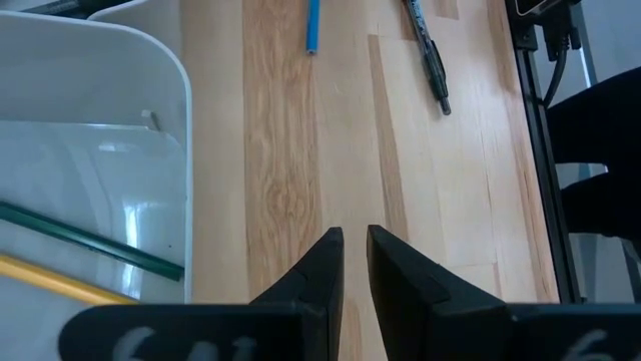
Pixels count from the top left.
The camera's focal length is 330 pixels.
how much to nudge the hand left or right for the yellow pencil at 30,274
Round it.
Left 0.14 m

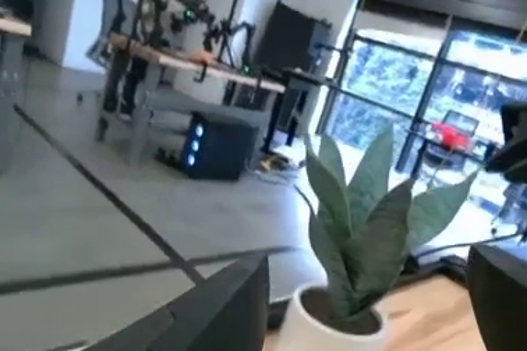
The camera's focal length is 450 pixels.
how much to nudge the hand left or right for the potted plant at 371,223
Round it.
Right 0.02 m

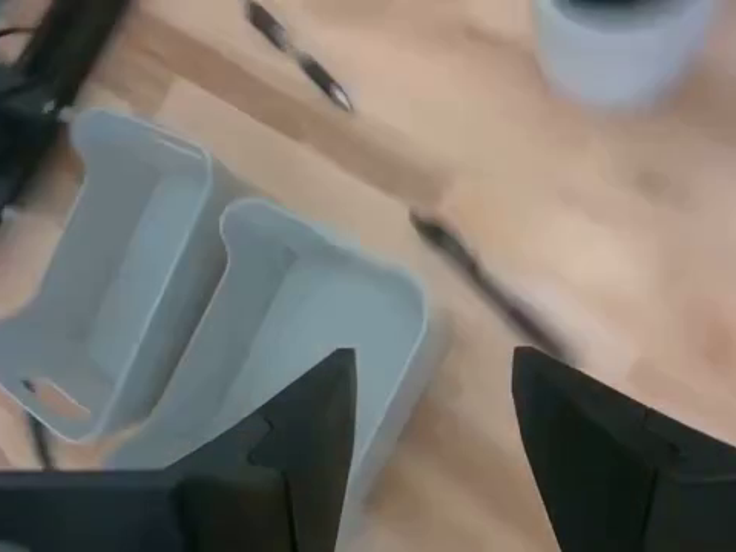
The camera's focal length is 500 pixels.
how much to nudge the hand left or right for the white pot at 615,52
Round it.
Right 0.11 m

